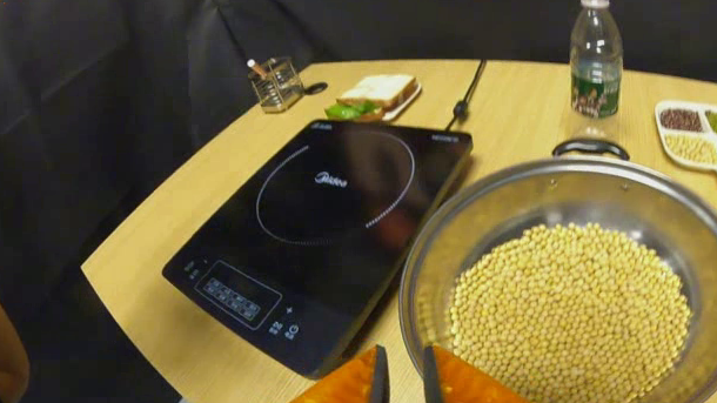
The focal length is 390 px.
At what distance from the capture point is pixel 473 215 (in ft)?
0.935

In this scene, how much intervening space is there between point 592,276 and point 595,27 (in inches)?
11.11

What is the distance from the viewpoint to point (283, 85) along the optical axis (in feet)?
2.220

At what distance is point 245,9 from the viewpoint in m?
0.813

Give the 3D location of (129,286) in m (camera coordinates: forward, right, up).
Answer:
(0.423, -0.306, -0.128)

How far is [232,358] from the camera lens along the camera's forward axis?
30.4 cm

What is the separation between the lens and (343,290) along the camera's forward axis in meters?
0.287

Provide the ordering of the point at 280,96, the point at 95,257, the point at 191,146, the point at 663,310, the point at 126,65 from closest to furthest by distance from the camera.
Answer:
the point at 663,310 → the point at 95,257 → the point at 280,96 → the point at 126,65 → the point at 191,146

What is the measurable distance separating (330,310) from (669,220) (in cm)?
27.9

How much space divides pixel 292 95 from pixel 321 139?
0.911 ft

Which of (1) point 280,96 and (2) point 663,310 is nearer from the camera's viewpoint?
(2) point 663,310

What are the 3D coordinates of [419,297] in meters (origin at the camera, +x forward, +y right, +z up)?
(0.242, 0.039, -0.073)

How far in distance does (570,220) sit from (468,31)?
0.587 metres

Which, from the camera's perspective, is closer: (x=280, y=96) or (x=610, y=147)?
(x=610, y=147)

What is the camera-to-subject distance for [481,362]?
223mm

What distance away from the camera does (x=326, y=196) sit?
1.257 ft

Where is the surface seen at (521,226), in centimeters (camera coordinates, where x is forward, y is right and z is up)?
(29.4, 13.6, -2.4)

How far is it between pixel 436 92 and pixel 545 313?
19.21 inches

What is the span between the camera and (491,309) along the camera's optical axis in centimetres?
25.2

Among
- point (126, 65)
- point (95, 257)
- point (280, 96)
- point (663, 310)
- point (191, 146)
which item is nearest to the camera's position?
point (663, 310)

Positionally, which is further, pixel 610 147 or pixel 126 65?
pixel 126 65

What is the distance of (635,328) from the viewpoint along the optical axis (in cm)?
19.5

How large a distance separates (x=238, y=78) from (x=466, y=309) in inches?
35.21
